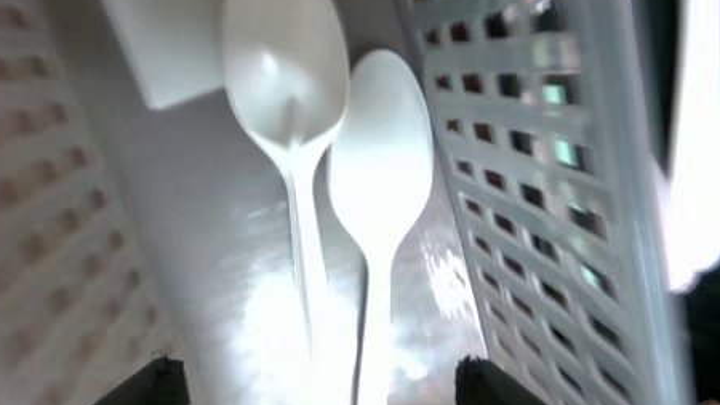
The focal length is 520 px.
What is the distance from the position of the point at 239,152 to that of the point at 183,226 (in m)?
0.031

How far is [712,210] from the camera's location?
0.654 ft

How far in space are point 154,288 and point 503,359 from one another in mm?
122

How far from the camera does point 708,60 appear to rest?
0.597 feet

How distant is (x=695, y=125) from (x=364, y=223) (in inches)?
4.69

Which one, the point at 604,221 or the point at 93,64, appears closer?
the point at 604,221

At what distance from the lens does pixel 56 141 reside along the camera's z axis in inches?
5.15

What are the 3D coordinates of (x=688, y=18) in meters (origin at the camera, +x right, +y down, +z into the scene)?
(0.106, -0.060, 0.177)

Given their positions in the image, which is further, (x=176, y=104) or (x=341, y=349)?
(x=341, y=349)

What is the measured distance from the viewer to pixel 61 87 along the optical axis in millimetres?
144

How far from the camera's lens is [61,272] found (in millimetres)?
114

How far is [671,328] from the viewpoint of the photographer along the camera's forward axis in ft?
0.334

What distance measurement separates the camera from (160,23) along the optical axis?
0.500 ft

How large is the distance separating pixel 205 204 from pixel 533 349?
0.364ft

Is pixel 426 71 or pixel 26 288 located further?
pixel 426 71

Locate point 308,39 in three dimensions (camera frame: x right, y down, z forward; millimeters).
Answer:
(-16, -50, 157)

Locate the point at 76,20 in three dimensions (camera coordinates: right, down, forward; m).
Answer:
(-0.085, -0.055, 0.148)

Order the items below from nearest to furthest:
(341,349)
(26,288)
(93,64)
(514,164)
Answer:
(26,288)
(514,164)
(93,64)
(341,349)

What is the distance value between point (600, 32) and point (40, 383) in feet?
0.388

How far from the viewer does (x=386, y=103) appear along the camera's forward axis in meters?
0.169

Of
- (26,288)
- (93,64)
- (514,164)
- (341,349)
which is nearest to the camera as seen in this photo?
(26,288)

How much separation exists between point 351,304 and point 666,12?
14.3 centimetres

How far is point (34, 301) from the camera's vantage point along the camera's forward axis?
0.100 meters
